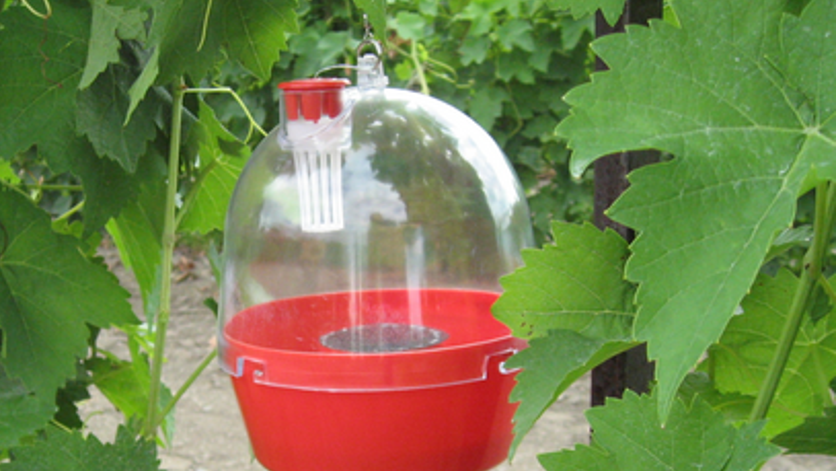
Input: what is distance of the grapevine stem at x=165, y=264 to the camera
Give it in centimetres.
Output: 90.6 centimetres.
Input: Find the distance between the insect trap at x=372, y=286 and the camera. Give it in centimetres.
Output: 100.3 centimetres.
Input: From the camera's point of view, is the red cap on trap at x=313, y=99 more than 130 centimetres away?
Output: No.
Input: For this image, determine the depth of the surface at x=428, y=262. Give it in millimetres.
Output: 993 millimetres.
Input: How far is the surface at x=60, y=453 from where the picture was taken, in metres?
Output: 0.871 metres.
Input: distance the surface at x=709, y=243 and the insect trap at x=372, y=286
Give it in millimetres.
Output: 437 millimetres.
